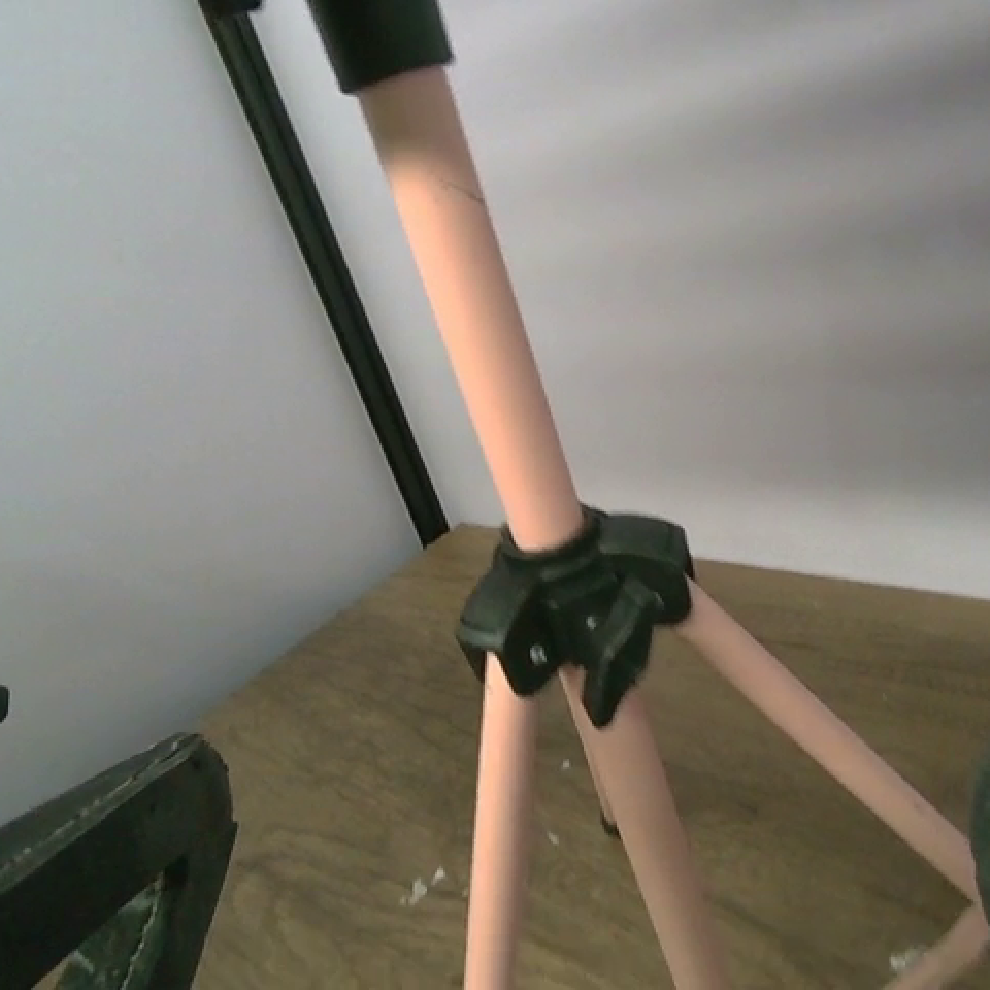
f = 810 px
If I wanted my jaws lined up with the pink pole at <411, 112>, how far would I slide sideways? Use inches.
1.5 inches left, approximately.
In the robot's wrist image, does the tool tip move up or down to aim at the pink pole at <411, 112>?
Needs to go up.
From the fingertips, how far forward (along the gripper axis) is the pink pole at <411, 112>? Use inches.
I'd say 4.1 inches.
